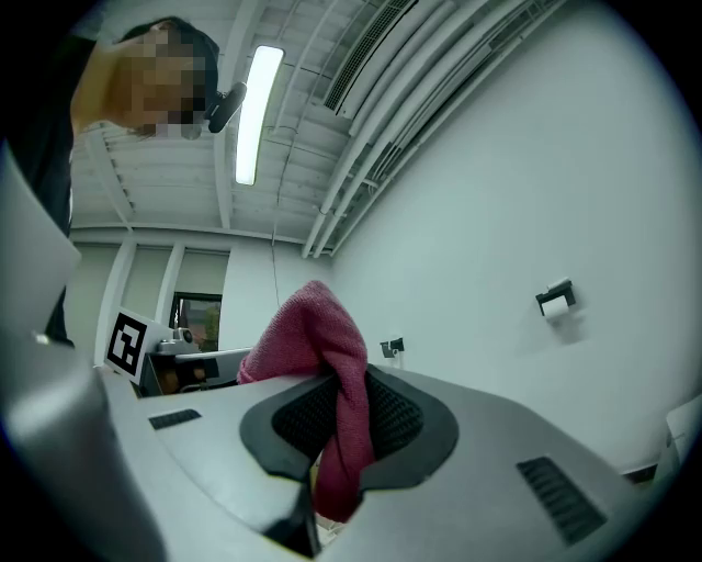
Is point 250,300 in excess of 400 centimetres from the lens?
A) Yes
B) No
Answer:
B
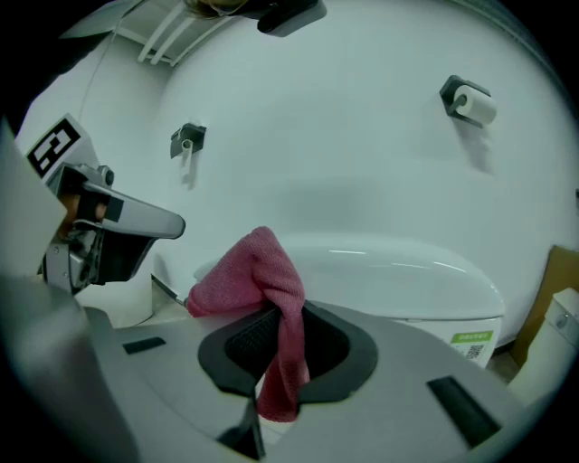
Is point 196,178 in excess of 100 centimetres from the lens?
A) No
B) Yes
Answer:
A
